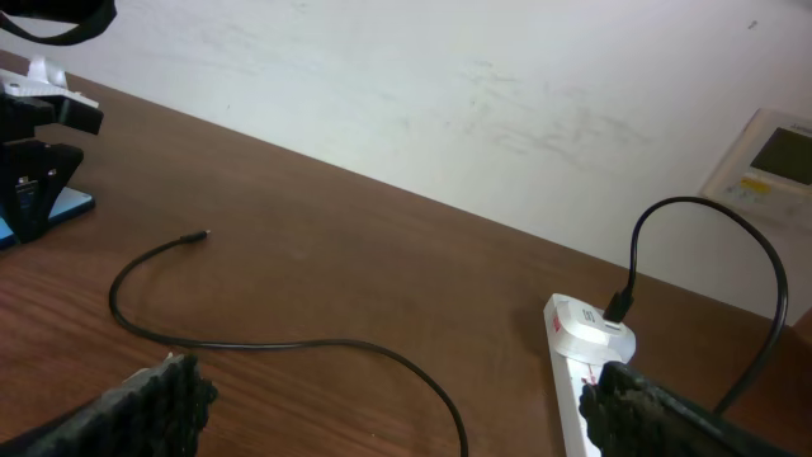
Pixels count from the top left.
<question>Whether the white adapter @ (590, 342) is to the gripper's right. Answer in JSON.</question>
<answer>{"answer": true}</answer>
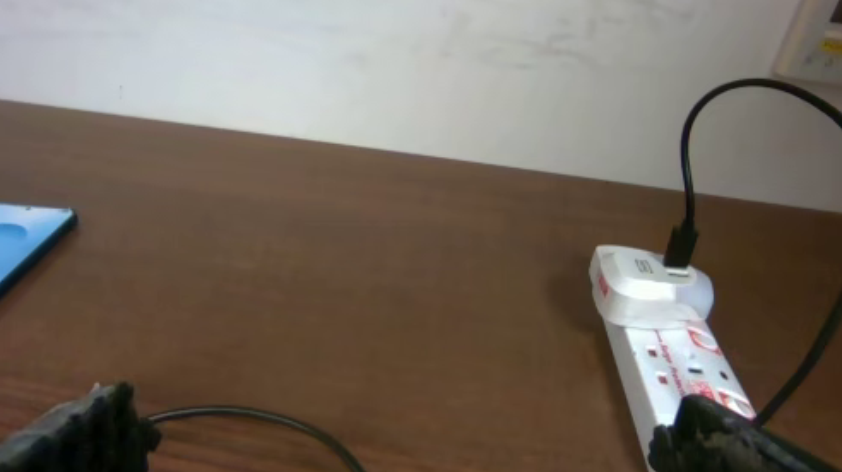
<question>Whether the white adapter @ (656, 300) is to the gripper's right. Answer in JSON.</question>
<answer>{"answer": true}</answer>
